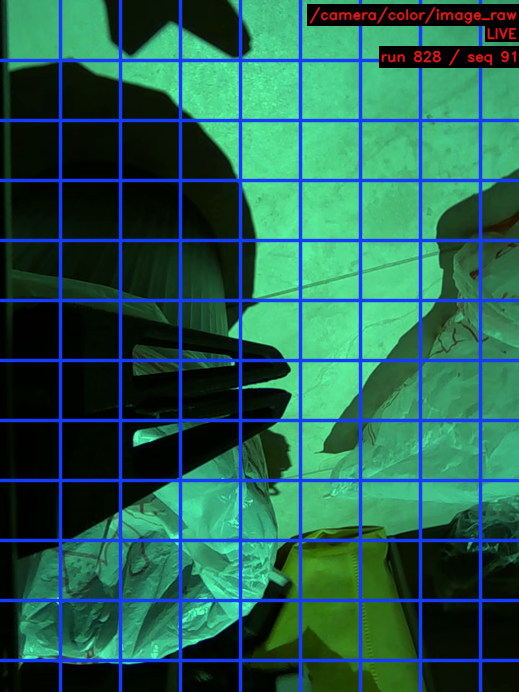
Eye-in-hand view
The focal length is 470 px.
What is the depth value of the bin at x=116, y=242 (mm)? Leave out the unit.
287
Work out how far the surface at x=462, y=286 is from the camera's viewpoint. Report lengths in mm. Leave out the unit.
363
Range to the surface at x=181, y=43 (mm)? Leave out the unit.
314
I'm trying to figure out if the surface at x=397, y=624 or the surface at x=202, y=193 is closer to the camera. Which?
surface at x=202, y=193
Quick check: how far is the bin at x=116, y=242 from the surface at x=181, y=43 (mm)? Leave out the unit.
150
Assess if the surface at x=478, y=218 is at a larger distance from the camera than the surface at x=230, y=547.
Yes
